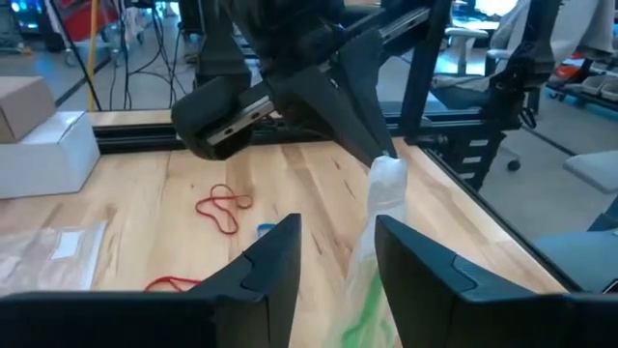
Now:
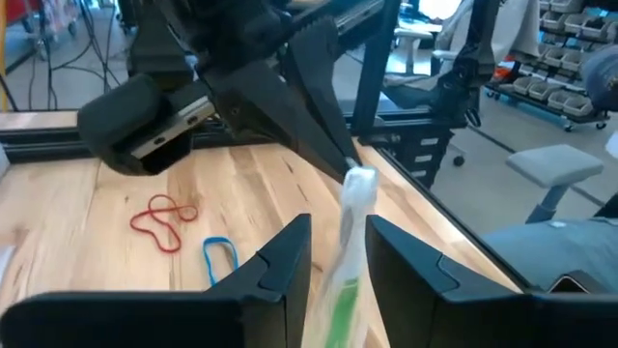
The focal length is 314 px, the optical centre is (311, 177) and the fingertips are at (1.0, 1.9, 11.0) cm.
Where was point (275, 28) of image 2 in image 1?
[329, 39]
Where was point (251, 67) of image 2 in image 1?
[306, 71]
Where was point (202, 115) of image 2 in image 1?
[263, 111]
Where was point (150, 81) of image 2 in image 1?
[225, 82]
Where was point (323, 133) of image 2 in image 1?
[365, 129]
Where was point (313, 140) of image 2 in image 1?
[356, 135]
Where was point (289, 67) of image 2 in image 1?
[339, 71]
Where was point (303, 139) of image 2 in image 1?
[347, 134]
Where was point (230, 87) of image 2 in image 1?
[288, 88]
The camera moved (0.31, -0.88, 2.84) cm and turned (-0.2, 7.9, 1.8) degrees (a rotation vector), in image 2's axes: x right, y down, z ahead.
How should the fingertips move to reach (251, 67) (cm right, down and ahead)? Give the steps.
Same point in image 1: (306, 71)
Lens distortion: small
Without the rotation = (306, 71) rotated by (0.2, -7.9, -1.8) degrees = (259, 69)
Shift in x = 259 − 251 = 8 px, too small to triangulate
Estimated depth ≈ 14.8 cm
Right of the camera = (x − centre x) × depth / focal length = (251 − 311) × 14.8 / 314 = -2.8 cm
Down from the camera = (y − centre y) × depth / focal length = (67 − 177) × 14.8 / 314 = -5.2 cm
Offset = (right, down, depth) − fingertips = (-2.8, -5.2, 14.8) − (1.0, 1.9, 11.0) = (-3.8, -7.1, 3.8) cm
Would closing now pinch that exact spot? no
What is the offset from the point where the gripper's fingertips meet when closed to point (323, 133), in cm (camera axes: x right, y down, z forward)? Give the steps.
Same point in image 1: (365, 129)
Lens distortion: small
Without the rotation = (365, 129) rotated by (0.2, -7.9, -1.8) degrees = (320, 128)
Shift in y = 128 − 133 = -5 px, too small to triangulate
Estimated depth ≈ 15.4 cm
Right of the camera = (x − centre x) × depth / focal length = (323 − 311) × 15.4 / 314 = 0.6 cm
Down from the camera = (y − centre y) × depth / focal length = (133 − 177) × 15.4 / 314 = -2.2 cm
Offset = (right, down, depth) − fingertips = (0.6, -2.2, 15.4) − (1.0, 1.9, 11.0) = (-0.4, -4.1, 4.4) cm
Would closing now pinch that exact spot? no
